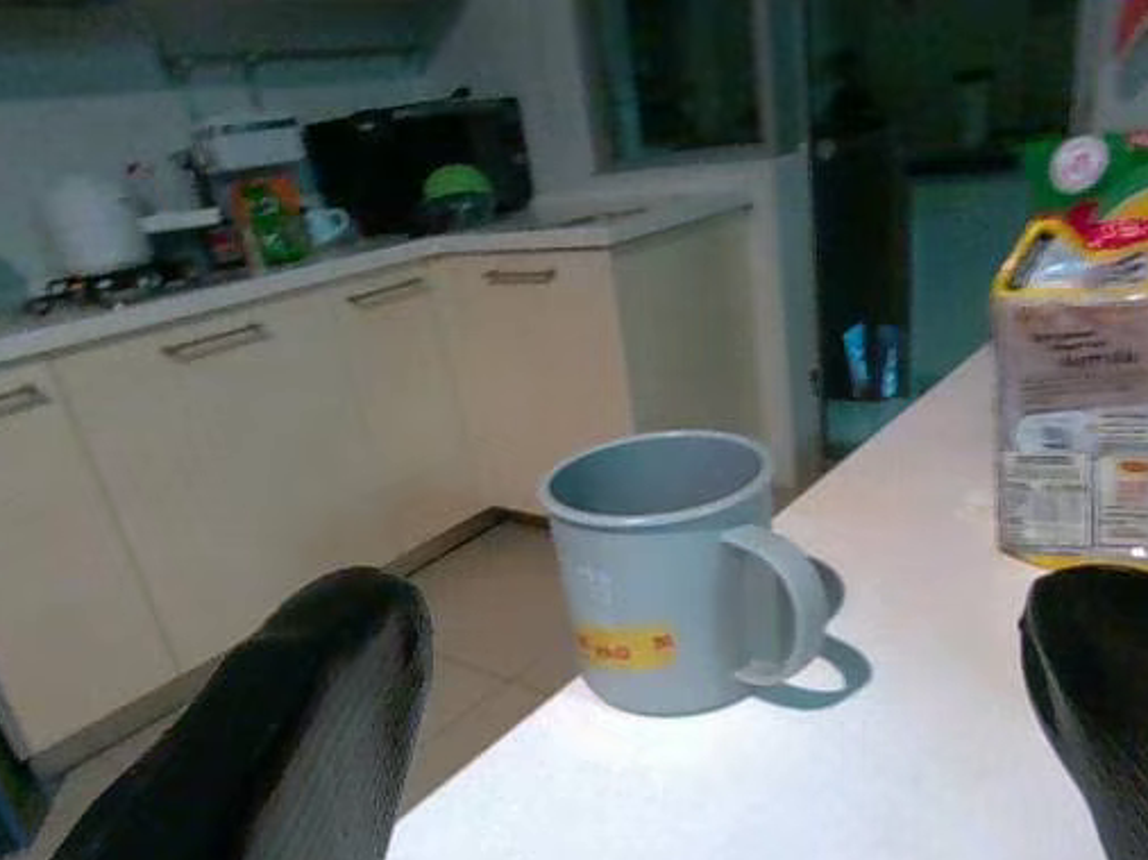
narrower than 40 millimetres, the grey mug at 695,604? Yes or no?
no
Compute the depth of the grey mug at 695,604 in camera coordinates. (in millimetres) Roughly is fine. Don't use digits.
two hundred ninety-five millimetres
